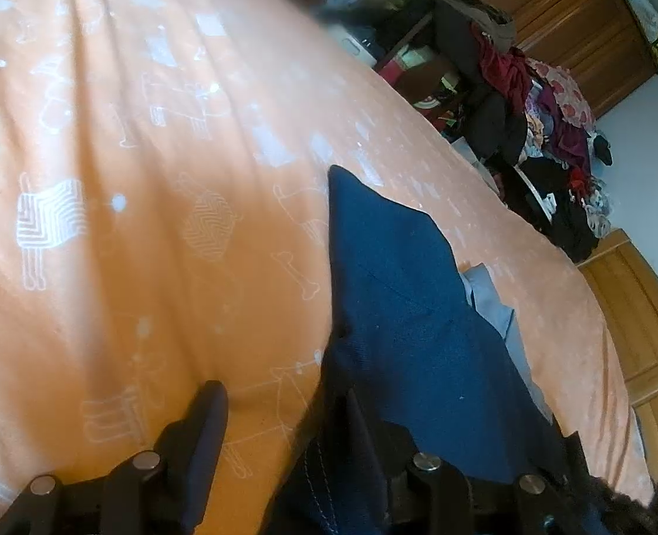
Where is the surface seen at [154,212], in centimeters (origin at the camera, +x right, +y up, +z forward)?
(-5.8, 2.0, 11.1)

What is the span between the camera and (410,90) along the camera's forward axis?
4.589 feet

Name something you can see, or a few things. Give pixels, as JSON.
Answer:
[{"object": "bed sheet", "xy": [68, 158]}, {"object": "garment", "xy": [414, 334]}]

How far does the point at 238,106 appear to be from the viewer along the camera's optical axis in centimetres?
19.9

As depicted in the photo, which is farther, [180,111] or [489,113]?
[489,113]

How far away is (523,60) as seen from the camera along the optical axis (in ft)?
4.20

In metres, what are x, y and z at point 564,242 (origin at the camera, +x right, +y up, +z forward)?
(1.020, 0.133, 1.320)

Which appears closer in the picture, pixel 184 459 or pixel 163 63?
pixel 184 459

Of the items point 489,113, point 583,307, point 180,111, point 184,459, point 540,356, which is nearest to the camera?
point 184,459

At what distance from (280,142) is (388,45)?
4.495 feet

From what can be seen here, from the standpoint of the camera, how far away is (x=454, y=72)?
4.324 ft

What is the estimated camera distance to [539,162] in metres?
1.38

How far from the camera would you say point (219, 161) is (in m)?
0.16

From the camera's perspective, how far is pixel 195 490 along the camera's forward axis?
0.214 feet

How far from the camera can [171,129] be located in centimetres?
14.2

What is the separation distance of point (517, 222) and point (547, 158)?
55.4 centimetres

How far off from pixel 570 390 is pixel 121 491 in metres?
0.78

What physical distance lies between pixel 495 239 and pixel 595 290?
103.2 centimetres
